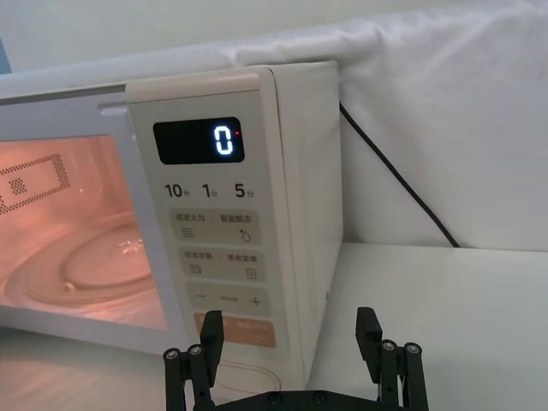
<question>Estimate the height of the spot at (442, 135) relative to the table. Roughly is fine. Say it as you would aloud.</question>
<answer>sixteen centimetres</answer>
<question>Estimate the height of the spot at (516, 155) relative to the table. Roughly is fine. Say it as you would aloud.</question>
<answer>thirteen centimetres</answer>
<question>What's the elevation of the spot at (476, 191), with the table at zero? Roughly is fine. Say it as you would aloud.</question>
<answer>nine centimetres</answer>
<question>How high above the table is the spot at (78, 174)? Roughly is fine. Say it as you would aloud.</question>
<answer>thirteen centimetres</answer>
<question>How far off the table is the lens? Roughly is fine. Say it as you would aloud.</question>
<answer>twenty-five centimetres</answer>
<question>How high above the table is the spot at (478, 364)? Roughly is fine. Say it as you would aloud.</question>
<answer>zero centimetres</answer>
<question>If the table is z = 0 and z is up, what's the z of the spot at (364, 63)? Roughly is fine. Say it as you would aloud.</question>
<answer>twenty-five centimetres</answer>
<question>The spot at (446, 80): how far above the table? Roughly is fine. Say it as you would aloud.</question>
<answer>twenty-two centimetres</answer>
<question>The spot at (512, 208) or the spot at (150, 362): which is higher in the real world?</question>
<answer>the spot at (512, 208)</answer>
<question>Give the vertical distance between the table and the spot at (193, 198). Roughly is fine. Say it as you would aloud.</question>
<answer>eighteen centimetres</answer>
